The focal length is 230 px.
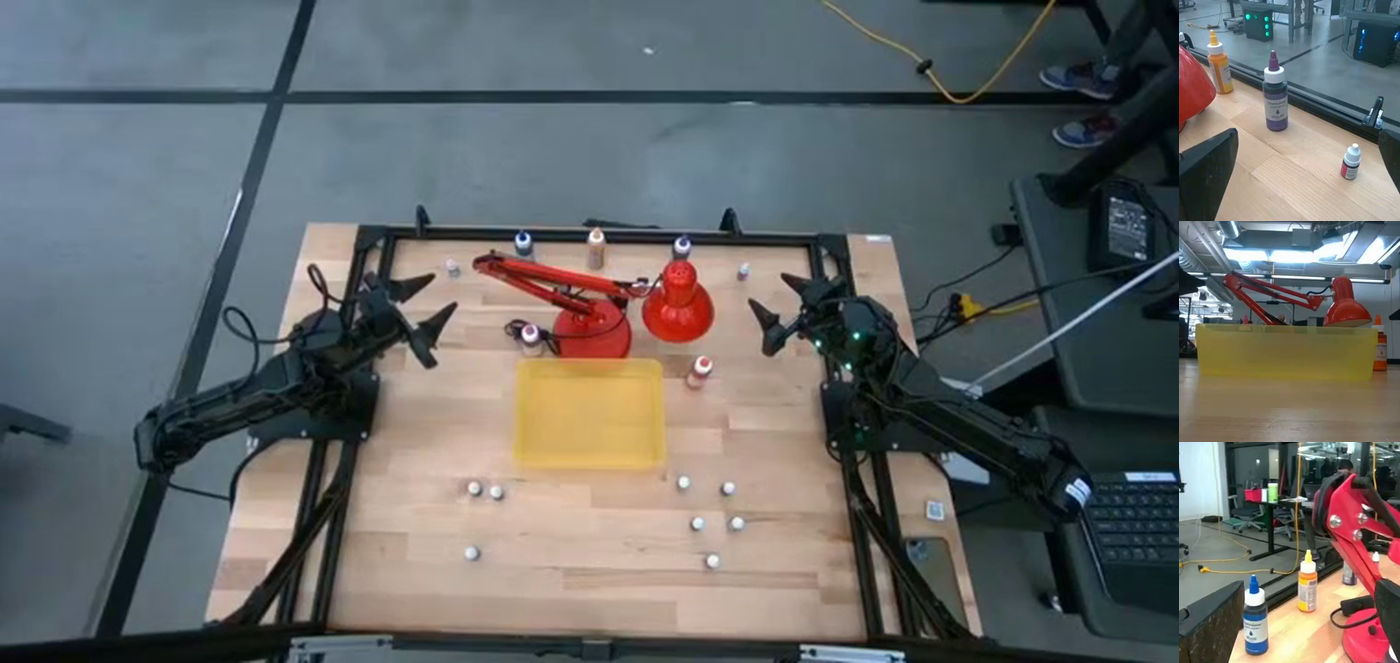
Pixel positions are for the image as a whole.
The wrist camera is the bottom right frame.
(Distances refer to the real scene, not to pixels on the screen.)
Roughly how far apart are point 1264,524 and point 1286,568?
1.089 m

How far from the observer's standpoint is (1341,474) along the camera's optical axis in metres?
0.166

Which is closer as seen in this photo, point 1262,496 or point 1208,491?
point 1262,496

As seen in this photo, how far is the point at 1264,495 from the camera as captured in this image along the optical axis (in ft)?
7.872

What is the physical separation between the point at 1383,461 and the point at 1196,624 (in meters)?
3.501

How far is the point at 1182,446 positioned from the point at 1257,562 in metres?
2.570

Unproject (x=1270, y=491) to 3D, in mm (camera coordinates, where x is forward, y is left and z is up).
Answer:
(2341, 196, 622)

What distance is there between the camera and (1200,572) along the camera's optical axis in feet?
8.693

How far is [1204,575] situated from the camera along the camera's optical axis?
8.491 ft

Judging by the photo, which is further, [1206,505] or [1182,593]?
[1206,505]

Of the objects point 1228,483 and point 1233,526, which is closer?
point 1233,526

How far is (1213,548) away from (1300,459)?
71.45 inches

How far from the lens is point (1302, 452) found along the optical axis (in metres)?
3.471

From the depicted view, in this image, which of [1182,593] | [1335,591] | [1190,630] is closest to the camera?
[1190,630]

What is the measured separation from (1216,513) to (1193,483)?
25.45 inches

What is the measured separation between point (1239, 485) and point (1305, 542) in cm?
169.0

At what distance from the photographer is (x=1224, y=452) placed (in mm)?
4194

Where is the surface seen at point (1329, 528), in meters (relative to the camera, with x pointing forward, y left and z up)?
(0.161, -0.028, 0.017)

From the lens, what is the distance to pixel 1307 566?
421 millimetres

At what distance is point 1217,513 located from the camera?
4.361 metres

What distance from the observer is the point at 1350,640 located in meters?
0.337

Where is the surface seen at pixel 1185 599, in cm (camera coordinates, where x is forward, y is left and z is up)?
(211.3, 96.1, -43.1)

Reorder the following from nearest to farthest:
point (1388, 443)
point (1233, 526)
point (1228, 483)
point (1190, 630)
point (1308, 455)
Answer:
point (1190, 630) < point (1388, 443) < point (1308, 455) < point (1233, 526) < point (1228, 483)
